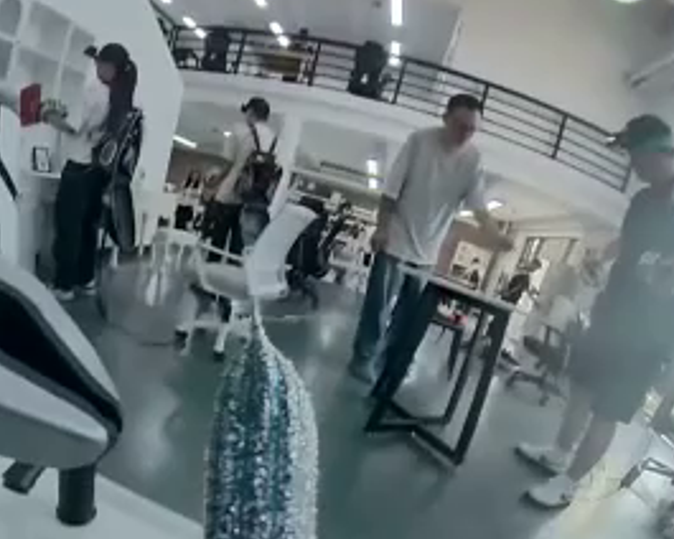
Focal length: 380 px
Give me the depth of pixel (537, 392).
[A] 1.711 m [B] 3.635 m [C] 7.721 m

B

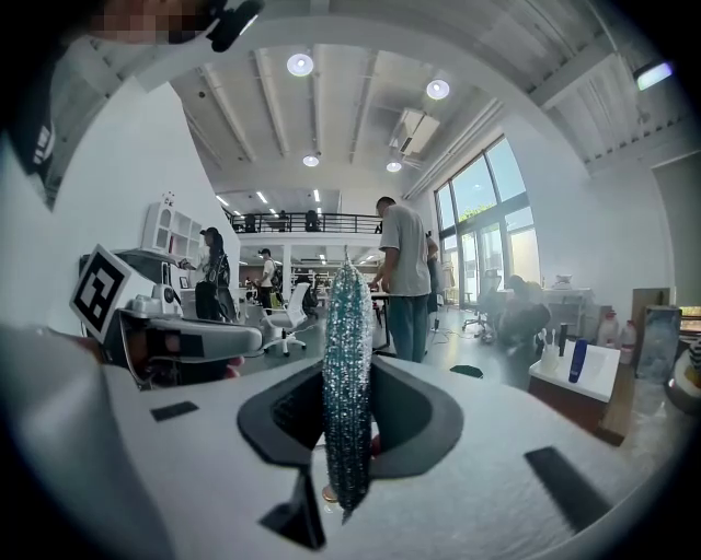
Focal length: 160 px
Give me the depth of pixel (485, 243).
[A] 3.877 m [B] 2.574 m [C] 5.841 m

A

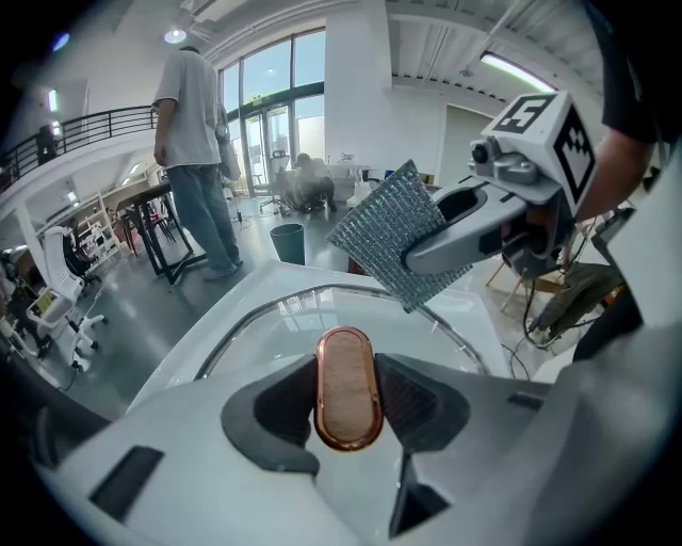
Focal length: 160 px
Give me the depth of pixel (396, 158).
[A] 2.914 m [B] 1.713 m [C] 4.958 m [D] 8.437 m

A

